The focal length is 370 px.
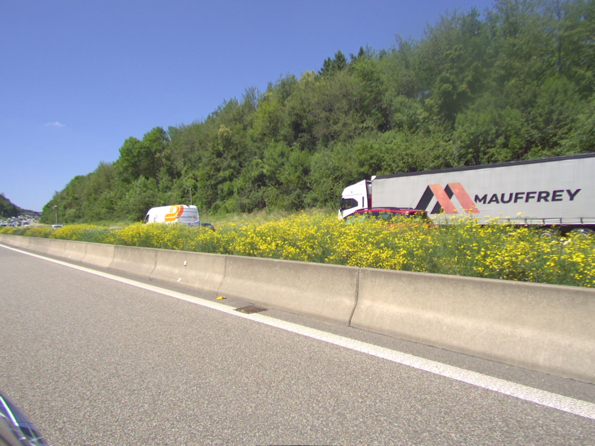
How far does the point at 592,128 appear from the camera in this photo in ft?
84.4

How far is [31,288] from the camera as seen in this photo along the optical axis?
9.16 meters

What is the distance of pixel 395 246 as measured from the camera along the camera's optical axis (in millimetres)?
5852

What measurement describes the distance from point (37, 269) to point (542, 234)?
49.6 ft

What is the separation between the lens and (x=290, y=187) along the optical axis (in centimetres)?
4438

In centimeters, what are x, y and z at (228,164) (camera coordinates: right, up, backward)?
(-1170, 960, -6288)

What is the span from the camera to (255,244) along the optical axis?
7924 millimetres

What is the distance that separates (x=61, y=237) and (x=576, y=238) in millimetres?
21432

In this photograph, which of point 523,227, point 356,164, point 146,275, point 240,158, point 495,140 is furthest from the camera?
point 240,158

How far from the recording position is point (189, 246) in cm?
1028

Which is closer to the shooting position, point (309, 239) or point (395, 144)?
point (309, 239)

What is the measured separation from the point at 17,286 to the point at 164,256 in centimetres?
361

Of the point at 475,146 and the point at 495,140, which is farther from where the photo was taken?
the point at 475,146

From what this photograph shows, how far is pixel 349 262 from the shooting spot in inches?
241

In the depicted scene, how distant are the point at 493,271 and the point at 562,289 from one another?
0.85 meters

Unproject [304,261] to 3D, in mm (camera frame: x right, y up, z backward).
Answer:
(114, -645, -6355)

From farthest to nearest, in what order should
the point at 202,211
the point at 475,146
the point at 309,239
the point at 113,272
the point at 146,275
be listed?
the point at 475,146 > the point at 202,211 > the point at 113,272 > the point at 146,275 > the point at 309,239

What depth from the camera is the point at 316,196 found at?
136 feet

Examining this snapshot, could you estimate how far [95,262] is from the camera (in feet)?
45.8

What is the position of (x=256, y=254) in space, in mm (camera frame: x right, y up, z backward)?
(-886, -646, -7997)

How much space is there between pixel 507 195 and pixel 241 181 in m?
42.5

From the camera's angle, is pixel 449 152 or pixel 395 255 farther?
pixel 449 152

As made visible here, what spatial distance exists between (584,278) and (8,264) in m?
19.0
